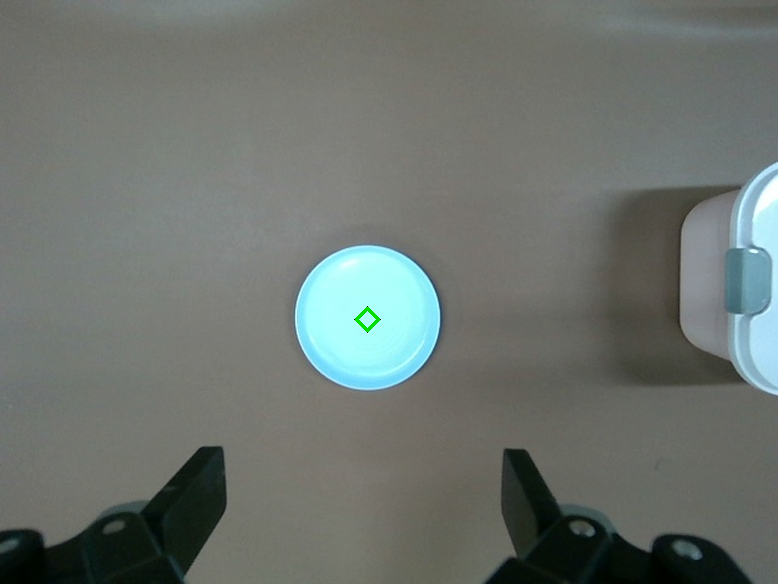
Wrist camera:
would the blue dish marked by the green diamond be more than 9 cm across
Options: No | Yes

Yes

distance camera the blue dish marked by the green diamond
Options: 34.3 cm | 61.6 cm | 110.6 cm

61.6 cm

